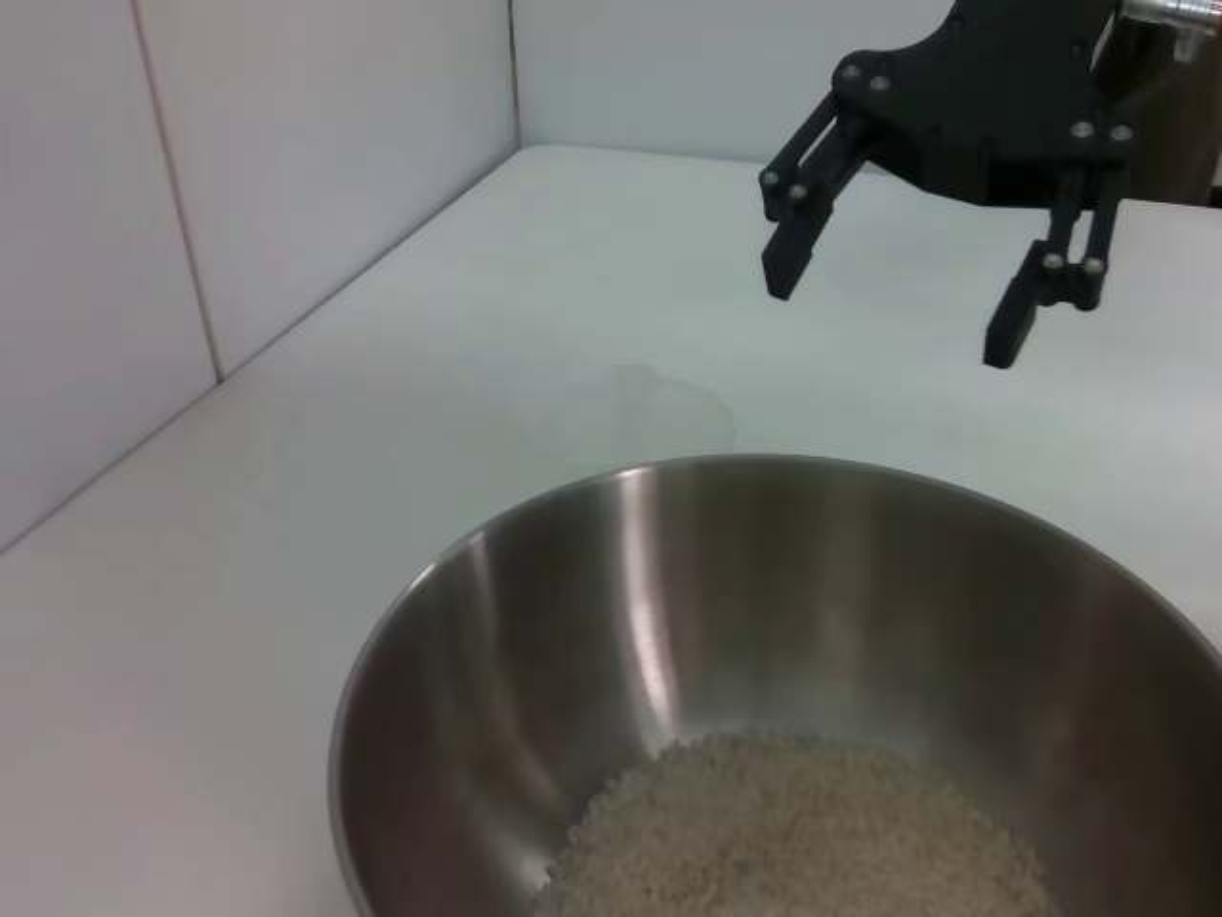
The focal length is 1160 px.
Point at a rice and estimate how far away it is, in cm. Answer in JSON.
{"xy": [800, 841], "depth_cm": 35.7}
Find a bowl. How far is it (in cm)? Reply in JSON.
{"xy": [764, 574], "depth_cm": 38.3}
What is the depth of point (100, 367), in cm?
52.8
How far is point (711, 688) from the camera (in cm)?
38.9
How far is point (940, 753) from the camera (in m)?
0.371
